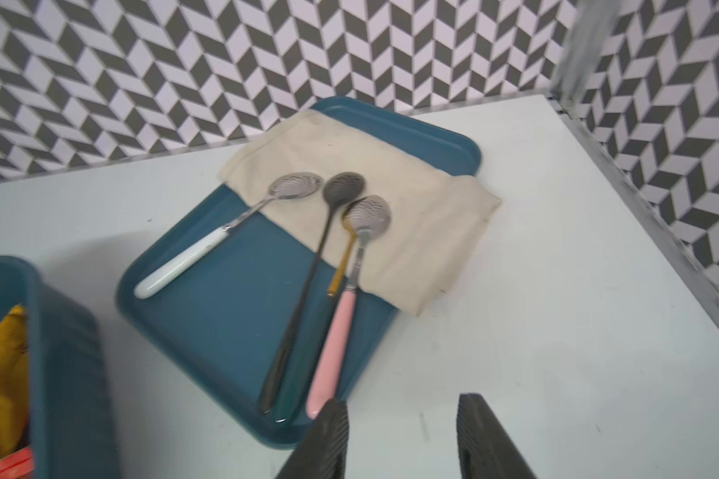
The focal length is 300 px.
In image terms, is the spoon at (297, 184) left of the end effector?
1) No
2) Yes
2) Yes
How far forward must the end effector still travel before its fingertips draw even with the spoon at (297, 184)?
1) 91 cm
2) 41 cm
3) 28 cm
4) 61 cm
3) 28 cm
For alignment with the teal tray at (217, 318), what lateral step should the arm take?
1) 15 cm right
2) 15 cm left
2) 15 cm left
